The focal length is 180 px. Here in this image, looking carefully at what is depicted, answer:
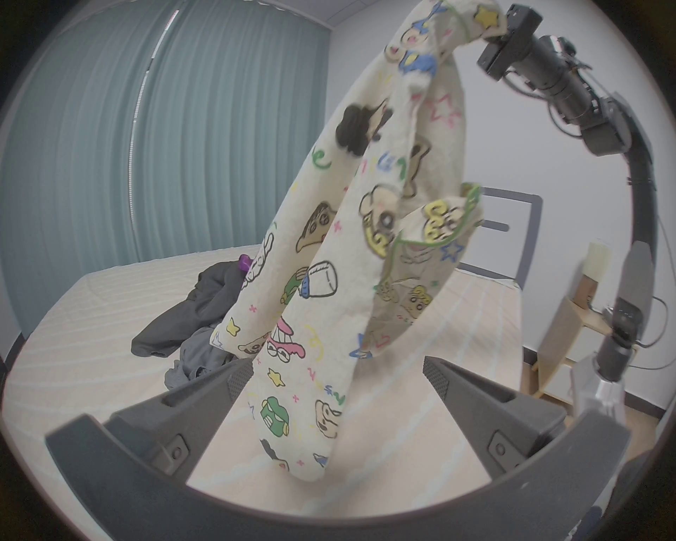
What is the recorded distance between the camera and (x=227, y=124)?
1.03 meters

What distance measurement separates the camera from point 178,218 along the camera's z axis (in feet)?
3.37

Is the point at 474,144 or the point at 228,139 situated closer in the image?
the point at 474,144

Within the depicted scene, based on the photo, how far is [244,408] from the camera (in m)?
0.21

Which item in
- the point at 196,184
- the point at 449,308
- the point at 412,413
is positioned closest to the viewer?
the point at 412,413

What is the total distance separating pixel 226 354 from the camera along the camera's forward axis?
27.2 cm

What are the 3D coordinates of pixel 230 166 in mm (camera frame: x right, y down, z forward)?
(-827, -807, 1173)

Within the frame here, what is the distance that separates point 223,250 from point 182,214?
18.92 inches

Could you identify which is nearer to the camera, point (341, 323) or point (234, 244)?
point (341, 323)

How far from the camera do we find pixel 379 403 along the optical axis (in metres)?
0.24

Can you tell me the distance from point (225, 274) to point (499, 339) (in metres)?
0.70

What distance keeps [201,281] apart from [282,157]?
144.1 cm

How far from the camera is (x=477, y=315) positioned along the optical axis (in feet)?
1.54

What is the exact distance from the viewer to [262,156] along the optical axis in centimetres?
130.4

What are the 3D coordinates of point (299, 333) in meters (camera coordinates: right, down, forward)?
(-0.027, 0.046, 0.128)

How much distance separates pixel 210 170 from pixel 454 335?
1.68 m

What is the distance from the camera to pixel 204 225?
1176 mm

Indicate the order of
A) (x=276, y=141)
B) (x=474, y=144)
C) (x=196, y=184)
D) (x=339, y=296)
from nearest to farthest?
1. (x=339, y=296)
2. (x=474, y=144)
3. (x=196, y=184)
4. (x=276, y=141)

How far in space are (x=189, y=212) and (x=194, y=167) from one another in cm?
32.9

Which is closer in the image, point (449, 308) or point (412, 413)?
point (412, 413)

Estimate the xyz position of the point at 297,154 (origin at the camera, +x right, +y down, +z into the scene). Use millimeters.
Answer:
(-371, -1087, 1510)

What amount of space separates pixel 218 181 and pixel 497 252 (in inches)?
73.74

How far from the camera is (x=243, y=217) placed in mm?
1377
